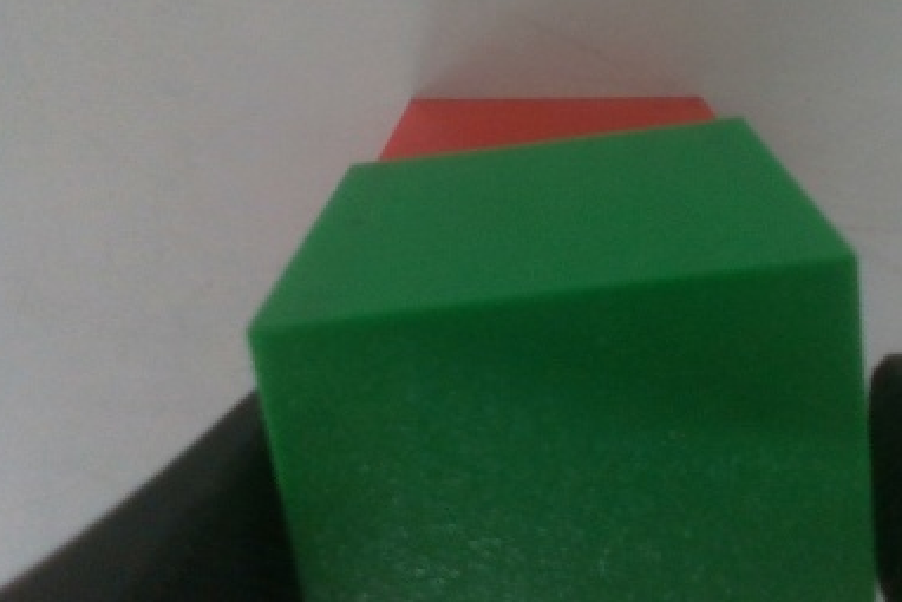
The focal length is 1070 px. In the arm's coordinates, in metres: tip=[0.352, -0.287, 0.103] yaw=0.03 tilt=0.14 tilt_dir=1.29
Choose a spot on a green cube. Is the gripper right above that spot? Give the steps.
Green cube: pixel (560, 369)
Where the gripper would land: (616, 439)
Gap right in the image ≈ -0.005 m
Gap up in the image ≈ 0.019 m
Image right, in the arm's axes = (cos(yaw), sin(yaw)) = (cos(0.03), sin(0.03)) = (1.000, 0.030)
Image up, in the arm's axes = (-sin(yaw), cos(yaw)) = (-0.030, 1.000)
Move = gap right × image right + gap up × image up = -0.005 × (1.000, 0.030) + 0.019 × (-0.030, 1.000) = (-0.006, 0.019) m
New position = tip + move = (0.352, -0.287) + (-0.006, 0.019) = (0.346, -0.268) m
Length of the move = √((-0.006)² + 0.019²) = 0.01992 m
Lined up (within 0.02 m)? 0.01992 < 0.02, so yes
